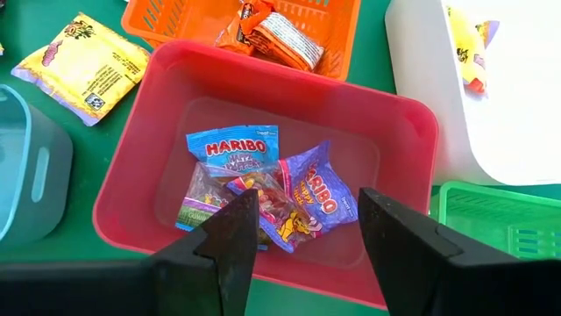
what is distance of the green slotted bin at <511, 219> to the camera
Approx. 22.4 cm
So how long's the blue candy pack at <238, 148>?
Approx. 6.8 cm
If you measured straight from the green slotted bin at <511, 219> to the blue candy pack at <238, 148> with a ruler, what would you get?
Approx. 22.2 cm
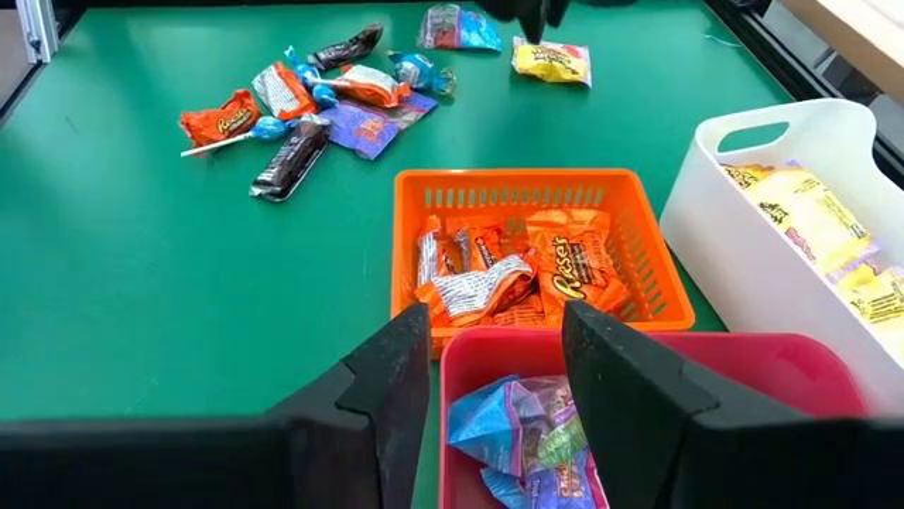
what is distance of the packet at <551, 61> to the camera
Approx. 44.5 cm
If you measured straight from the dark brown candy bar at <277, 181> to the orange bin at <510, 192> with a ruler, what would you get?
Approx. 17.0 cm
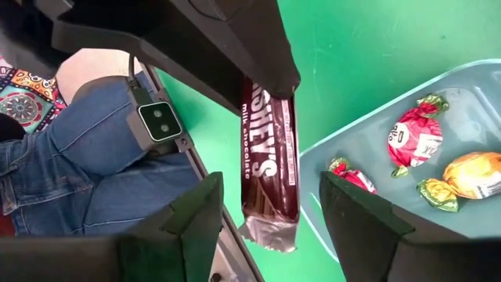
what is distance of the dark brown candy bar at <270, 177> to the camera
Approx. 9.4 cm
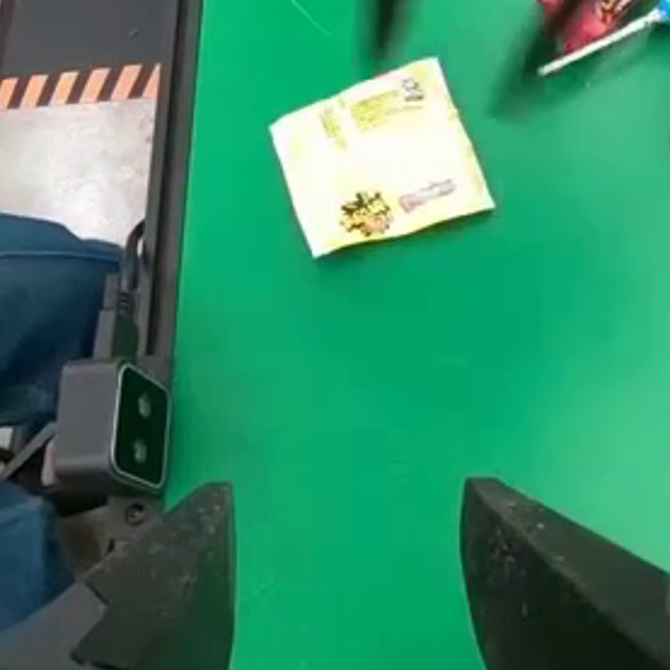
what is distance of the packet at <383, 172> to the camera
Approx. 33.9 cm
